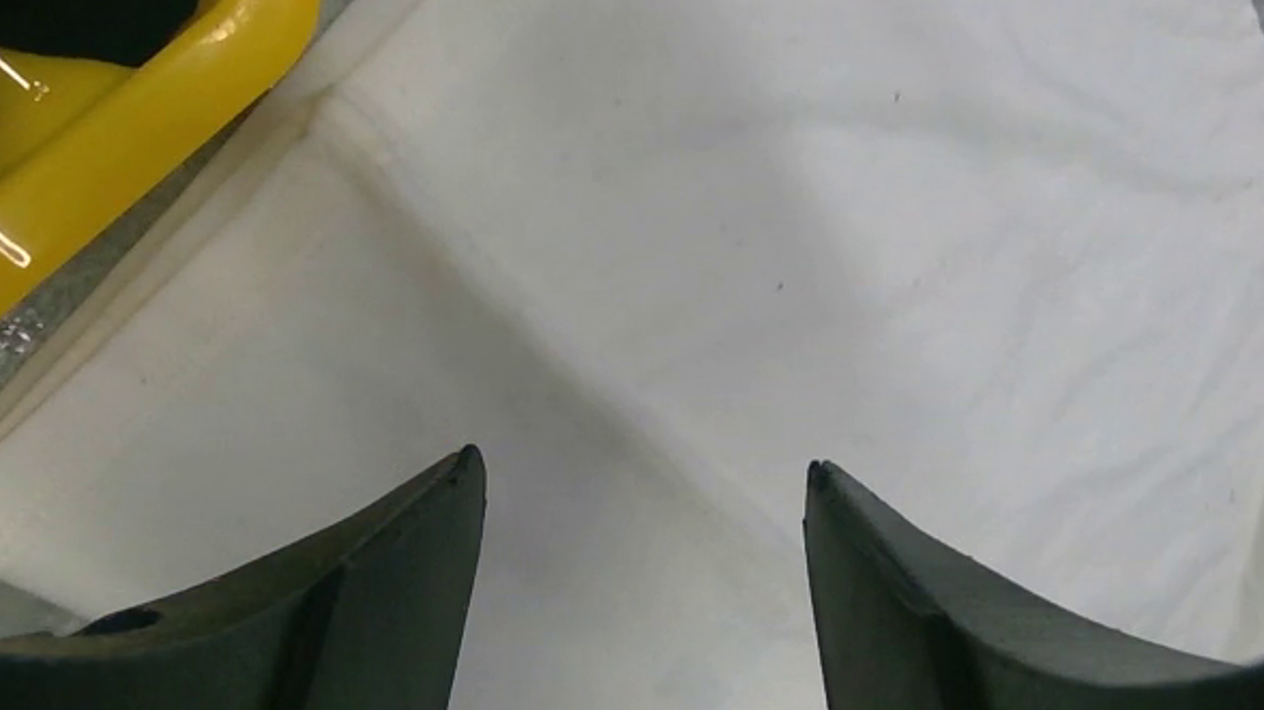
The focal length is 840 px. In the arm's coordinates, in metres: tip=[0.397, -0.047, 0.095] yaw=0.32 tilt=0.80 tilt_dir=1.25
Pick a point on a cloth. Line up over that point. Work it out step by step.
Cloth: at (692, 179)
Spot straight below the gripper: (493, 373)
Error right in the image ~ 0.056 m
Error up in the image ~ 0.048 m
Image right, in the arm's axes = (cos(yaw), sin(yaw)) = (cos(0.32), sin(0.32)) = (0.949, 0.315)
Image up, in the arm's axes = (-sin(yaw), cos(yaw)) = (-0.315, 0.949)
Move = error right * image right + error up * image up = 0.056 * (0.949, 0.315) + 0.048 * (-0.315, 0.949) = (0.038, 0.063) m
Target = tip + move = (0.397, -0.047) + (0.038, 0.063) = (0.435, 0.016) m
Length of the move = sqrt(0.038**2 + 0.063**2) = 0.074 m
Lined up before moving (within 0.02 m)? 0.074 >= 0.02, so no
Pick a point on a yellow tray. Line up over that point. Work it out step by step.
Yellow tray: at (91, 134)
Spot straight below the gripper: (493, 373)
Error right in the image ~ -0.076 m
Error up in the image ~ 0.058 m
Image right, in the arm's axes = (cos(yaw), sin(yaw)) = (cos(0.32), sin(0.32)) = (0.949, 0.315)
Image up, in the arm's axes = (-sin(yaw), cos(yaw)) = (-0.315, 0.949)
Move = error right * image right + error up * image up = -0.076 * (0.949, 0.315) + 0.058 * (-0.315, 0.949) = (-0.090, 0.031) m
Target = tip + move = (0.397, -0.047) + (-0.090, 0.031) = (0.307, -0.016) m
Length of the move = sqrt((-0.090)**2 + 0.031**2) = 0.095 m
Lined up before moving (within 0.02 m)? 0.095 >= 0.02, so no
